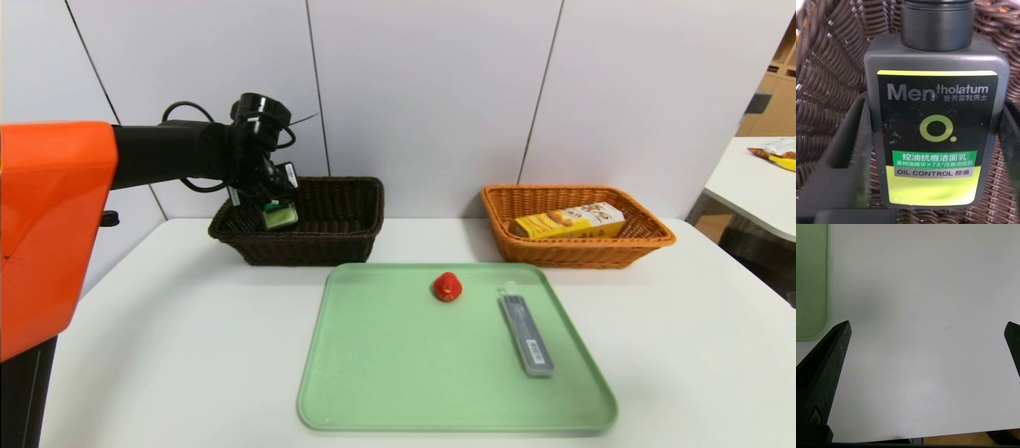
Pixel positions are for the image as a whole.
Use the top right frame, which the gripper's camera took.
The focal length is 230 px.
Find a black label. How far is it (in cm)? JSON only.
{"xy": [936, 108], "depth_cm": 11.2}
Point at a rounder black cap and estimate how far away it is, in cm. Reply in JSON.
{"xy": [938, 23], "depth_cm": 10.0}
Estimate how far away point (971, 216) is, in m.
0.22
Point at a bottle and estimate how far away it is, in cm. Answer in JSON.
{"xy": [936, 126], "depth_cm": 11.6}
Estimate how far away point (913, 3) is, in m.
0.10
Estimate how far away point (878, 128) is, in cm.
11.9
